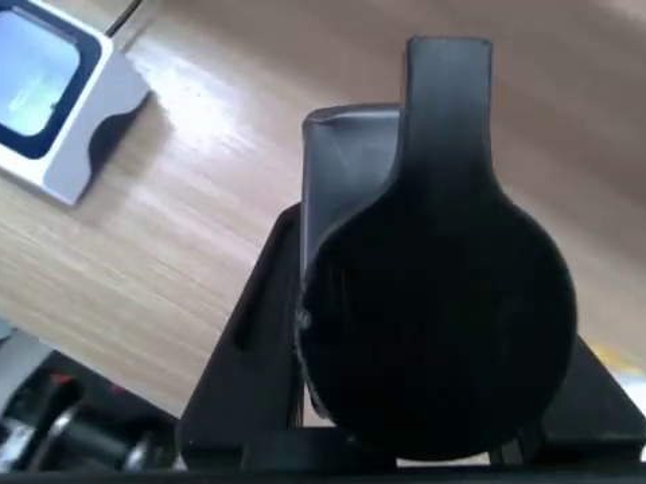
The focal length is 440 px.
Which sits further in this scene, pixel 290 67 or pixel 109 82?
pixel 290 67

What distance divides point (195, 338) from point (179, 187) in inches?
4.49

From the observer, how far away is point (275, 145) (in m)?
0.346

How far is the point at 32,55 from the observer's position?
0.280 m

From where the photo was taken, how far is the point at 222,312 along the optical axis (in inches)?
12.84

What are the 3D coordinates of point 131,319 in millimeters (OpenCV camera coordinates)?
(-139, 56, 323)

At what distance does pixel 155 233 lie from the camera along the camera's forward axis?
33.2 cm

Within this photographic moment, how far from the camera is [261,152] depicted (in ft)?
1.133

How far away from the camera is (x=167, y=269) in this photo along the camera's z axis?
32.9 cm

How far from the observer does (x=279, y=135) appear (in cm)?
34.8

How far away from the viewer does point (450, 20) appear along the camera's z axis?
1.216 ft

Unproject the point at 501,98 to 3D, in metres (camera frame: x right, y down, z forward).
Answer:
(0.151, -0.121, 0.363)

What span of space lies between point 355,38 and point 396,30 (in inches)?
1.41

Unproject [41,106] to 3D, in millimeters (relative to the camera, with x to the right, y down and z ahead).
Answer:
(-177, -85, 279)

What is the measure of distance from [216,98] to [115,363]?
0.213 meters

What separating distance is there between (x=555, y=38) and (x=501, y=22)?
50 mm

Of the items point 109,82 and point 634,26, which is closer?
point 109,82

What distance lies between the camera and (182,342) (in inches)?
12.67

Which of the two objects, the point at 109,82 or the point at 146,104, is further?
the point at 146,104

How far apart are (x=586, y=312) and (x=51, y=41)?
42.9 centimetres

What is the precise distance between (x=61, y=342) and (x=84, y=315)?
2.4cm
